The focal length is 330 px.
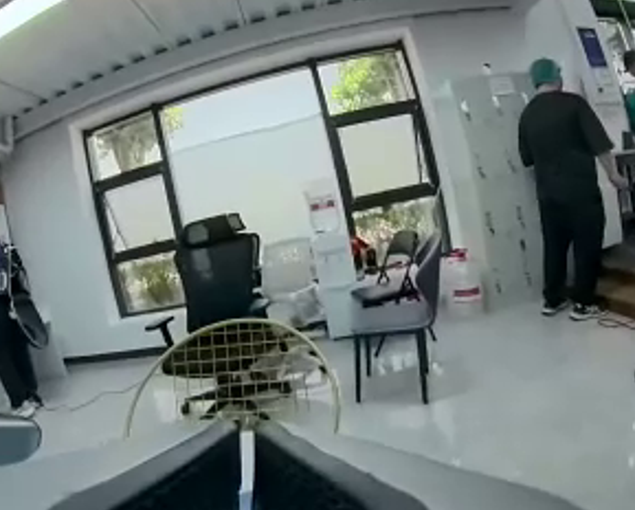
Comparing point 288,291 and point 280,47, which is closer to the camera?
point 288,291

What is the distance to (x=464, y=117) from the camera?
2447mm

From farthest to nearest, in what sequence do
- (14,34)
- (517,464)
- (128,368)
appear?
1. (128,368)
2. (14,34)
3. (517,464)

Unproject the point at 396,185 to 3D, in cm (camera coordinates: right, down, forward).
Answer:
(77.0, -66.2, 322.4)

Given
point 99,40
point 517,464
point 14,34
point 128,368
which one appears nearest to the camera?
point 517,464

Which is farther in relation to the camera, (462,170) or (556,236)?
(462,170)

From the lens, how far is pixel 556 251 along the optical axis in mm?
2156

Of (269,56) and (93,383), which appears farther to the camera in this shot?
(269,56)

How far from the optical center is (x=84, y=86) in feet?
8.589

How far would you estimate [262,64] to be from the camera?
2941 mm

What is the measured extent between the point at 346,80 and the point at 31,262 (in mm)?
3886

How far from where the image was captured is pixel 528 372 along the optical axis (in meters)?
1.619

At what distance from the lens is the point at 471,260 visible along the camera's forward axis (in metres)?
2.579

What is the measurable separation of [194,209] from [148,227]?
1.847 ft

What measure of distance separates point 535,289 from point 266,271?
2142 mm

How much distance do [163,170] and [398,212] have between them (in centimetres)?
238.2

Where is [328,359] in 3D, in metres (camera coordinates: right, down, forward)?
(0.090, 0.731, 2.308)

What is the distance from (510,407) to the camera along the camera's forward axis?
1381 millimetres

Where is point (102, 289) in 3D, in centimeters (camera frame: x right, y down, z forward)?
(-217.4, 35.4, 292.7)

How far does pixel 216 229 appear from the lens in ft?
6.314

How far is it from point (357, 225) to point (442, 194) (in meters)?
0.873

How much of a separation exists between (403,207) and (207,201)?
6.273 ft

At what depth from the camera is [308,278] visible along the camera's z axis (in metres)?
2.279
